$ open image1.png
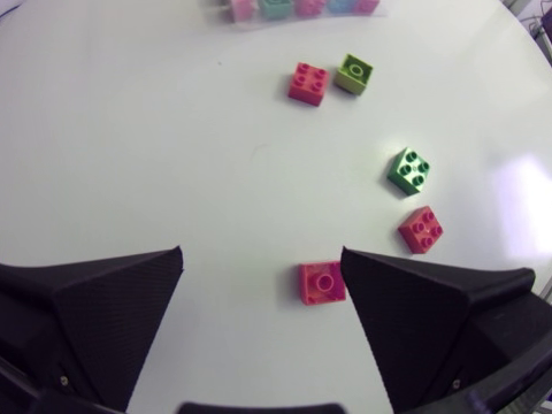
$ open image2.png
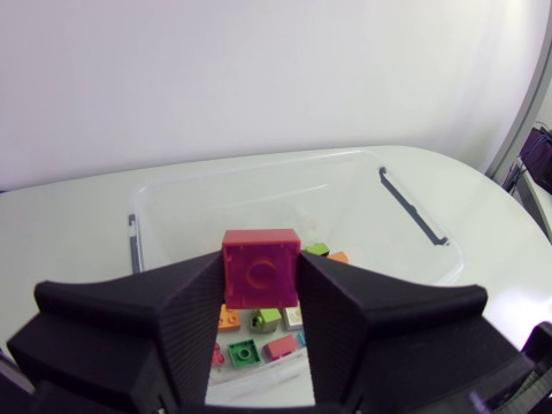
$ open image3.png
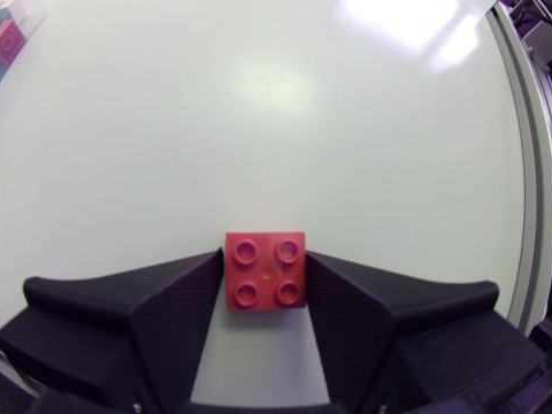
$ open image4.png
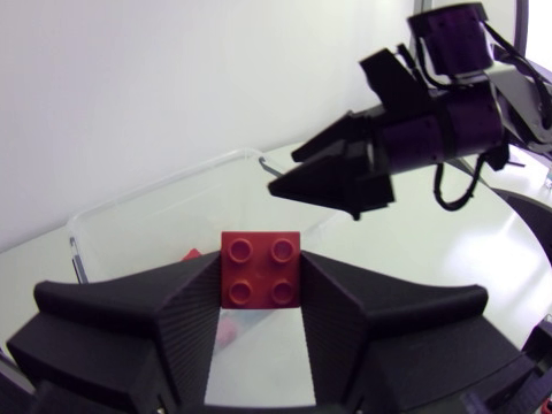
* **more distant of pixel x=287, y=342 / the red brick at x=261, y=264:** pixel x=287, y=342
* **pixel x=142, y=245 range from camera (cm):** 31
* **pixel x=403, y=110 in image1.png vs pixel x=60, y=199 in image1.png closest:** pixel x=60, y=199 in image1.png
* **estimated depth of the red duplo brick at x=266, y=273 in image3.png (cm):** 10
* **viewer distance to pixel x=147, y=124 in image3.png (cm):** 12
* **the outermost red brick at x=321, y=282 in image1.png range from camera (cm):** 19
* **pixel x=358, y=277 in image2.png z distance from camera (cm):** 7
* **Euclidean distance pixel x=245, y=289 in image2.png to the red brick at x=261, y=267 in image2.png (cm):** 1
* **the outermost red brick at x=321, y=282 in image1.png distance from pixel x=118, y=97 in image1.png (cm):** 26
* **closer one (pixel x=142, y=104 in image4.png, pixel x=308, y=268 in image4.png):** pixel x=308, y=268 in image4.png
